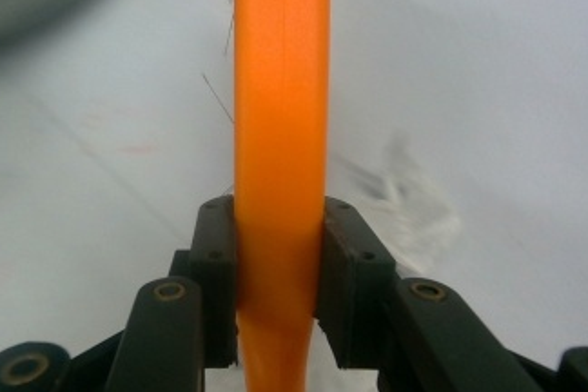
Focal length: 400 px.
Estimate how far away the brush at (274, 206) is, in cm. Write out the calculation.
True size ~ 2.1 cm
Opposite edges: (235, 206), (323, 206)
Apparent size = 323 - 235 = 88 px
Depth = focal length * true size / apparent size = 400 * 2.1 / 88 = 9.5 cm
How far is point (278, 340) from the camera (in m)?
0.096
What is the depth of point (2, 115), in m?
0.244
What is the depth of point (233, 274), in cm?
7.7
